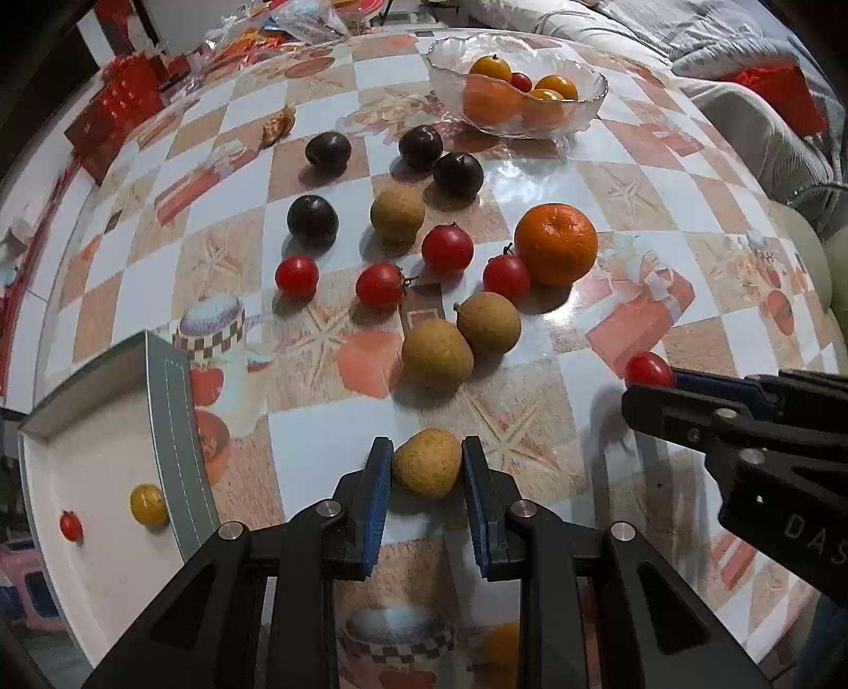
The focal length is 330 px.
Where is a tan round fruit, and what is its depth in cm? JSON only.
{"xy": [425, 465], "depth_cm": 10.4}
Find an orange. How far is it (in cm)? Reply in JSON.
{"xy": [555, 238], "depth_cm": 12.2}
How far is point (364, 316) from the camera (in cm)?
14.6
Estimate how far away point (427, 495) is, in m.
0.11
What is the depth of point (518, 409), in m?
0.13
